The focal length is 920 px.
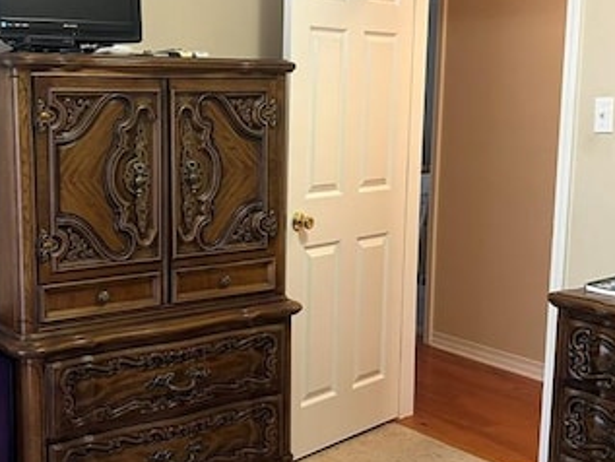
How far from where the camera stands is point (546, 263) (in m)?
4.60

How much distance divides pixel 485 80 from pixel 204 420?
8.85 ft

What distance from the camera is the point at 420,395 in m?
4.41

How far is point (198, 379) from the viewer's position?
9.17 feet

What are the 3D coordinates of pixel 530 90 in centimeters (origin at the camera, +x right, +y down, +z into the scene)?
(108, -68, 460)

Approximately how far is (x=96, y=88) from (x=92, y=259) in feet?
1.59

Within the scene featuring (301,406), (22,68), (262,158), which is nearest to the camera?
(22,68)

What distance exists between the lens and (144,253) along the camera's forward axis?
2691mm

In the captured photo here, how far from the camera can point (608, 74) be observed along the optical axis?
10.2 ft

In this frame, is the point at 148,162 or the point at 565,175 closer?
the point at 148,162

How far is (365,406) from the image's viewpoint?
151 inches

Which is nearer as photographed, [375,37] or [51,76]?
[51,76]

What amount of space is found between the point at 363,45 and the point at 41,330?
172 centimetres

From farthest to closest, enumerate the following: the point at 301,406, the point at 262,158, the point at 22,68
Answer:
the point at 301,406 > the point at 262,158 > the point at 22,68

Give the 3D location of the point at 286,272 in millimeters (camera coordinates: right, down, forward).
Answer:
(-77, 146, 3201)

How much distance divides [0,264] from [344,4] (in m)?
1.63

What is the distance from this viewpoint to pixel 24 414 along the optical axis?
8.17ft

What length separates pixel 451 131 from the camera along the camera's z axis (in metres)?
5.02

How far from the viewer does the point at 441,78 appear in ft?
16.5

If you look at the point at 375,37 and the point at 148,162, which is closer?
the point at 148,162

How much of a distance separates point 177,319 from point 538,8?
2.67 metres

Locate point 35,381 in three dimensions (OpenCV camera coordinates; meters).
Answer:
(-0.75, 0.42, 2.47)

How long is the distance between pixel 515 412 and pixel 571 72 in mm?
1669
